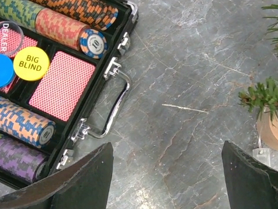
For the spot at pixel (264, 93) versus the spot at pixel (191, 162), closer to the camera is the spot at pixel (264, 93).
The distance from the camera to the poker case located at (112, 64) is 36.3cm.
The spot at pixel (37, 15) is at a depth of 37.9cm.
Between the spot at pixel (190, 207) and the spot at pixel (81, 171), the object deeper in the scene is the spot at pixel (190, 207).
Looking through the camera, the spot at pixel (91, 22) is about 38.6cm away.
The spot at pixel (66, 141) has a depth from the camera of 34.4cm.
